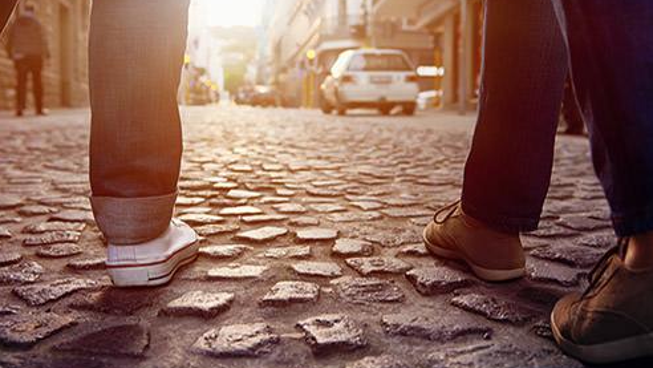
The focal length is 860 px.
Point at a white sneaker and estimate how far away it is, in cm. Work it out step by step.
Position in the image: (153, 258)
Endpoints: (110, 274), (198, 239)
Span in pixels = √((198 − 110)² + (274 − 239)²) = 95 px
Real span ≈ 17.3 cm
Distance = focal length × real span / span in pixels = 860 × 17.3 / 95 = 156.6 cm
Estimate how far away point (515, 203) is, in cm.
159.1
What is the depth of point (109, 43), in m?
1.508
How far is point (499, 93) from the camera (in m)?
1.580
